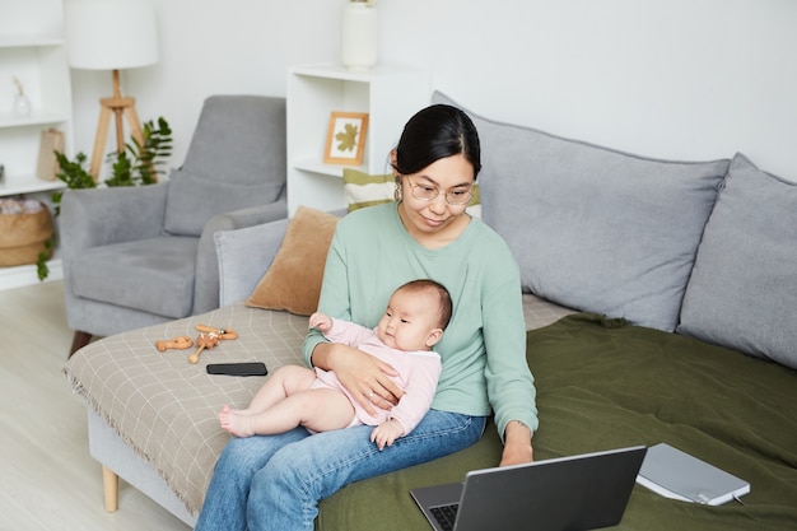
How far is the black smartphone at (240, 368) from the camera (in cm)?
222.7
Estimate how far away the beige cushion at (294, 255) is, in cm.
263.5
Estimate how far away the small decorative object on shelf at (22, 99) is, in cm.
425.8
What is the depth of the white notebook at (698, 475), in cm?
175.6
